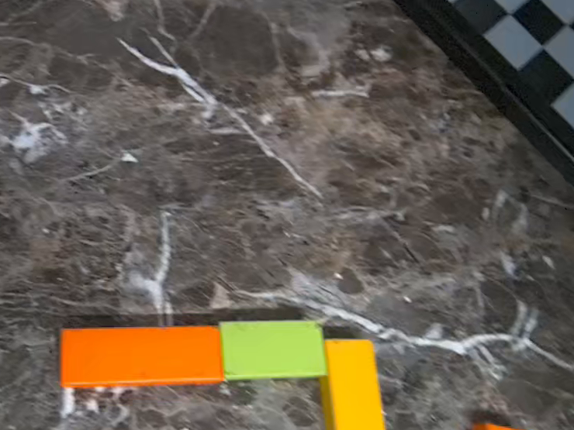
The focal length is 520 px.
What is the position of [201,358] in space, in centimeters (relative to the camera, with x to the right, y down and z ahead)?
(-4.8, 7.4, 28.1)

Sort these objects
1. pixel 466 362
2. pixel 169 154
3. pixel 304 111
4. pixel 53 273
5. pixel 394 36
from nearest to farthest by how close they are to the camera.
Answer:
pixel 53 273
pixel 169 154
pixel 466 362
pixel 304 111
pixel 394 36

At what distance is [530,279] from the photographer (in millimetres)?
401

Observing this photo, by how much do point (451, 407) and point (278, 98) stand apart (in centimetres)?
21.6

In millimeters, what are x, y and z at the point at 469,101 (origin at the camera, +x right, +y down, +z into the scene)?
(125, -76, 443)

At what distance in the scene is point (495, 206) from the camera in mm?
414

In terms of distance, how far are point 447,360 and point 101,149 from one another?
0.249 m

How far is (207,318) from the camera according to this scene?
0.306 meters

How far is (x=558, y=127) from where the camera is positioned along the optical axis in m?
0.428

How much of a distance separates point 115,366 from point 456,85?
320 mm

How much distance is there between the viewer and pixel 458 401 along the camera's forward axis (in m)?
0.347

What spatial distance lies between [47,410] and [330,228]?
0.206m

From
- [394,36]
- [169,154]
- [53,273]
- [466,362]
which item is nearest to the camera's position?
[53,273]

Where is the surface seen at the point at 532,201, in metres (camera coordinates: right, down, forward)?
(0.161, -0.006, 0.427)

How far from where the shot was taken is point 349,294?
34.7 cm

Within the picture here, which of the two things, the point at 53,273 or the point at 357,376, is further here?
the point at 357,376

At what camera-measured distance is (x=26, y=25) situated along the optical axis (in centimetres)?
33.2

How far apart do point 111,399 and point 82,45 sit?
0.222 m

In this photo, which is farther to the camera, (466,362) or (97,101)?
(466,362)

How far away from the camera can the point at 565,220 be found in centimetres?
43.1

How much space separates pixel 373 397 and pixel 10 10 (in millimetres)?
328

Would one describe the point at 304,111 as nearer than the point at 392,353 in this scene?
No

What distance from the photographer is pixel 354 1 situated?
17.37 inches
